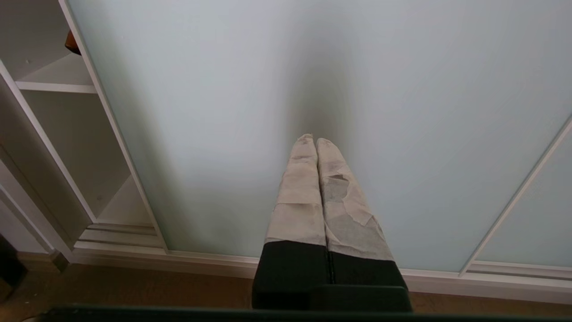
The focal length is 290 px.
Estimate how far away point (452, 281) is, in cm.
80.4
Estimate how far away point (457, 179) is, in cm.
58.0
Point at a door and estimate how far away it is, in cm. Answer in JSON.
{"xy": [313, 67], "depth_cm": 45.5}
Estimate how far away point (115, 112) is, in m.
0.53
